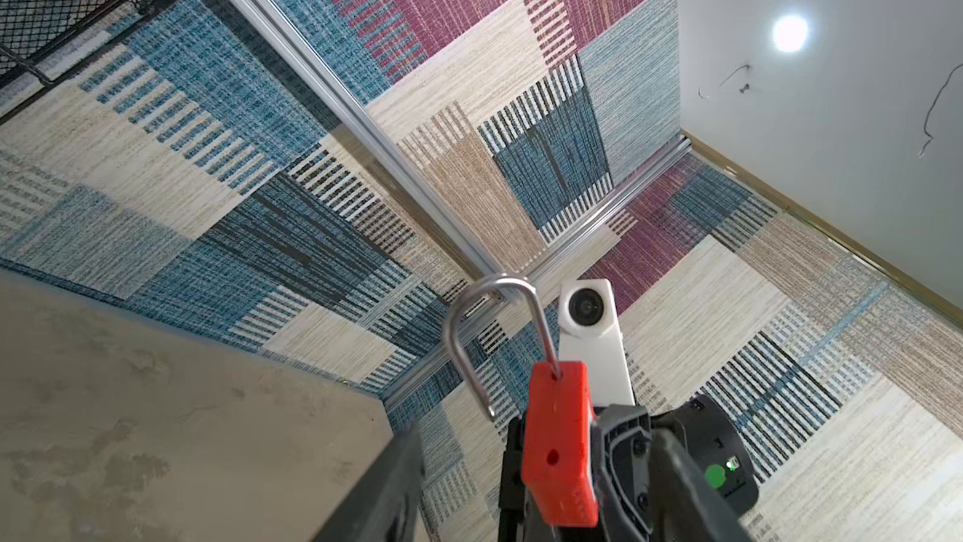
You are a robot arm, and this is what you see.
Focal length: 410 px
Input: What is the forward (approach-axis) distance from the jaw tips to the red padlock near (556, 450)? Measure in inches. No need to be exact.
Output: 1 inch.
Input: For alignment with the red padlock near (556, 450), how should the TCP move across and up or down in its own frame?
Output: Shift 8 mm right and 36 mm down.
